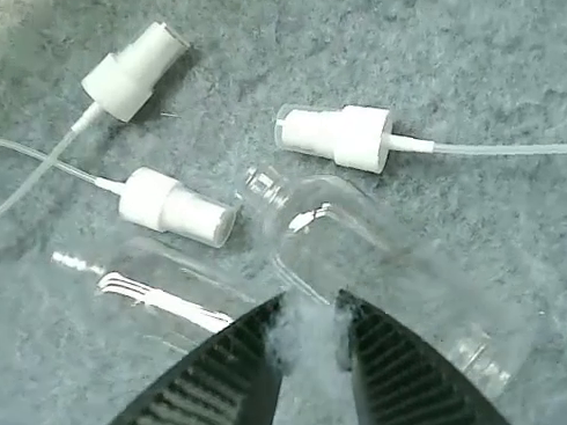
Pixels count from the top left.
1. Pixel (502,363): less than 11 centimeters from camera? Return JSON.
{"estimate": false}
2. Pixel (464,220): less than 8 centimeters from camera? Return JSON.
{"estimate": false}
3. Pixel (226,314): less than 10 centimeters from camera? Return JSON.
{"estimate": false}
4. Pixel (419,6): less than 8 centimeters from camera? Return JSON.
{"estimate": false}
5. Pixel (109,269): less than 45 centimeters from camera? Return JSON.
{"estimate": true}
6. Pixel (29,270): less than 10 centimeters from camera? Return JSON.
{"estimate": false}
